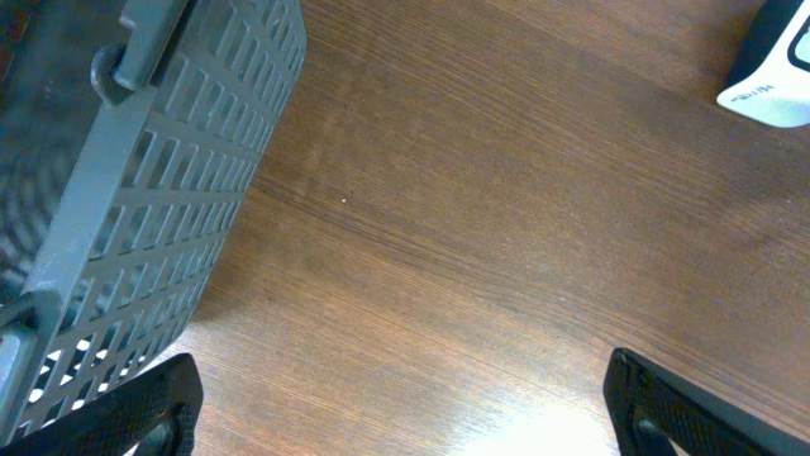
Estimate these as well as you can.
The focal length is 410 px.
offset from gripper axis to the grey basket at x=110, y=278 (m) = 0.152 left, 0.043 down
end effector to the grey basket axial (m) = 0.106
